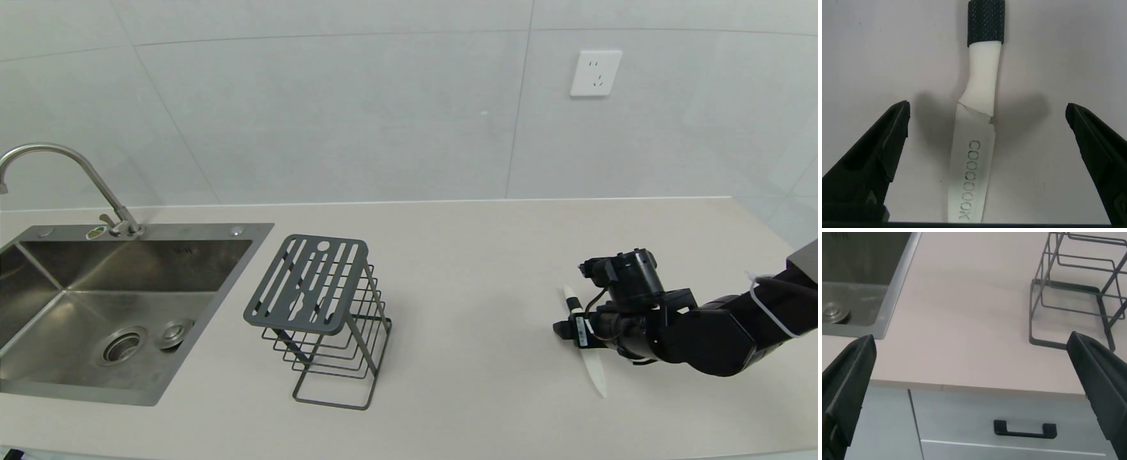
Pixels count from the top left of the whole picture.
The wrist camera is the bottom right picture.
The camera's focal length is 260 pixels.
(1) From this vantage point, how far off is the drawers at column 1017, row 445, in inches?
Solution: About 19.5 inches.
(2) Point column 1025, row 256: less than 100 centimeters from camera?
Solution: Yep.
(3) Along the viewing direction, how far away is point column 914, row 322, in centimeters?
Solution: About 37.7 centimeters.
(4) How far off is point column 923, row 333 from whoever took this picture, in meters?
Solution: About 0.367 meters.
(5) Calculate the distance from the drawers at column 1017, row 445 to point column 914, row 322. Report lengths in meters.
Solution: About 0.306 meters.
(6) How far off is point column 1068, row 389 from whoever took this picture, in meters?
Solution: About 0.335 meters.
